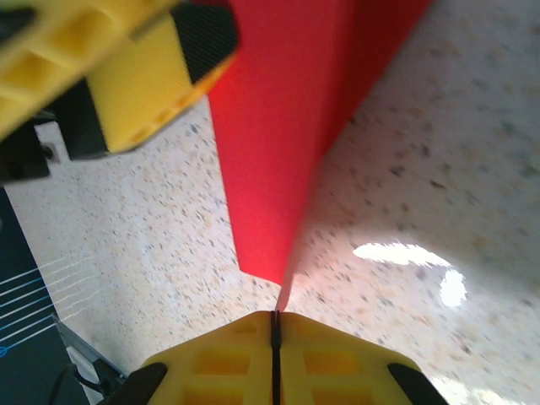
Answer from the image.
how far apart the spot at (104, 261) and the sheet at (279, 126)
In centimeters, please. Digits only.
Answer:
26
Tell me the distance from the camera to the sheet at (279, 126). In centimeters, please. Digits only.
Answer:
12
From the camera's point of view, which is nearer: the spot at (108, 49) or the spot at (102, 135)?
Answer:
spot at (108, 49)
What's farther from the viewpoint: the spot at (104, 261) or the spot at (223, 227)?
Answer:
spot at (104, 261)
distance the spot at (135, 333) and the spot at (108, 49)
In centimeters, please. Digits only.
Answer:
32
